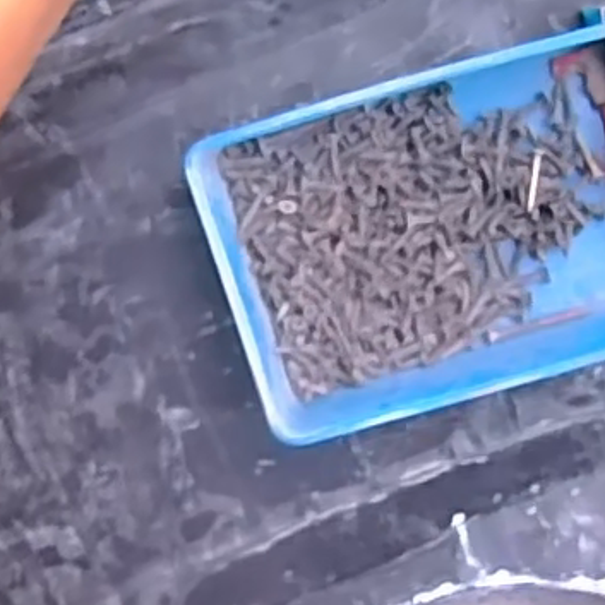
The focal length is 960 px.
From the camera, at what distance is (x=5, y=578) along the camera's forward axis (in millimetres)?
481

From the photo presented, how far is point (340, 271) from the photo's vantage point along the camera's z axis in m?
0.404

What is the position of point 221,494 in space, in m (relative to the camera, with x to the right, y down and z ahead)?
(-0.035, 0.085, 0.466)

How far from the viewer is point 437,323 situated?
1.337 feet

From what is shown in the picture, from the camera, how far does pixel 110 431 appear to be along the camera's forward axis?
1.477ft

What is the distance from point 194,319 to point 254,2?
139 mm

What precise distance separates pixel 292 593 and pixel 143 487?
3.24 inches

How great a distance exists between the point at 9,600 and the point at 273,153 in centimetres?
24.7

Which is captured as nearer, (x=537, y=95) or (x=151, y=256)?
(x=537, y=95)

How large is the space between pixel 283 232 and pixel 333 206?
0.023m

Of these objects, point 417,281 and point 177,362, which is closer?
point 417,281

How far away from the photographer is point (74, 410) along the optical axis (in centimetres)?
44.5

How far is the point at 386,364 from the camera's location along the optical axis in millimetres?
416

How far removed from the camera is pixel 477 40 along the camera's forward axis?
0.391 metres

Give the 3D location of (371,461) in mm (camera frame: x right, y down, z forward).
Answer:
(32, 71, 457)

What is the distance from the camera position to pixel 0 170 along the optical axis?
416mm

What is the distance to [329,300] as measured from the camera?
16.01 inches

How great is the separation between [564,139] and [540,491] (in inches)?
5.93

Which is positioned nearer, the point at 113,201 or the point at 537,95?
the point at 537,95

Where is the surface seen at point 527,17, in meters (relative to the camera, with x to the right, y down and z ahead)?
(0.094, -0.119, 0.384)

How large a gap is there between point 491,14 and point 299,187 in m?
0.109
